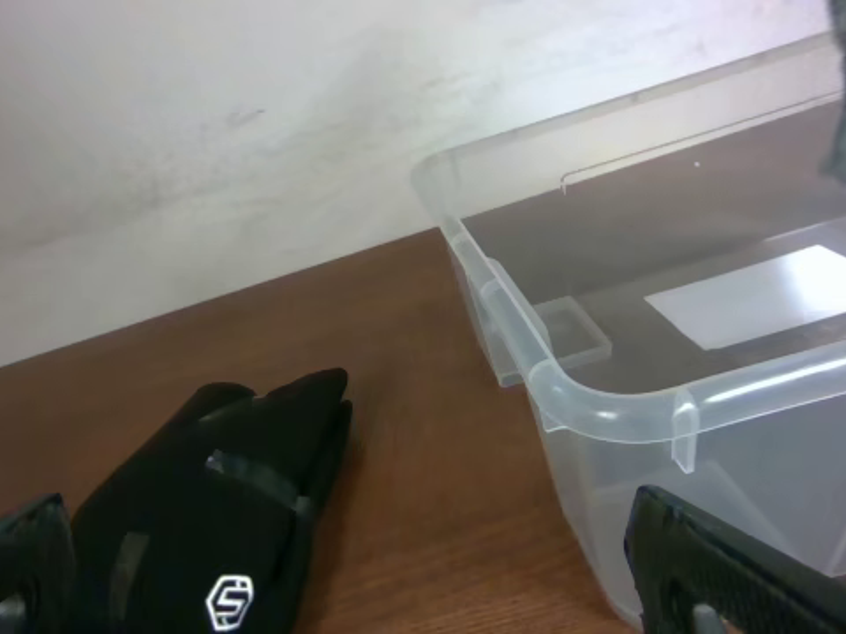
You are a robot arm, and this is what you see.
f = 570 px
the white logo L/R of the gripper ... Left
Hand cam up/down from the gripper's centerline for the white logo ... Down
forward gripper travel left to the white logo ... 0.100 m
